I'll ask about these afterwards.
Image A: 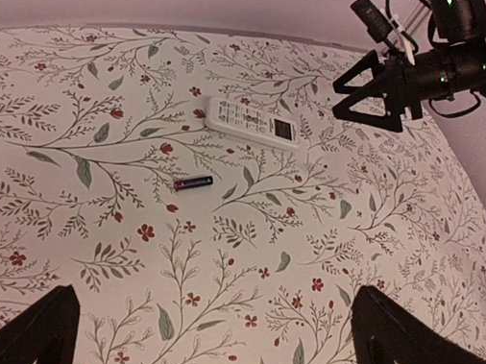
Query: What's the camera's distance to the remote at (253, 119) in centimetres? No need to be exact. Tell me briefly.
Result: Approximately 42 cm.
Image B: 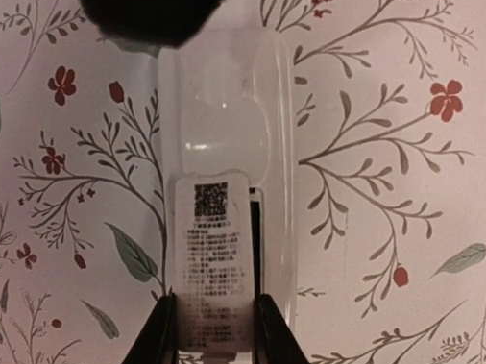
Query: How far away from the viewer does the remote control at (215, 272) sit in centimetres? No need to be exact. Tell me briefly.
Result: 9 cm, roughly.
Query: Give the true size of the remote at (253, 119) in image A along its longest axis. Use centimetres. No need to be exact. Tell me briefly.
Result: I'd guess 13 cm.
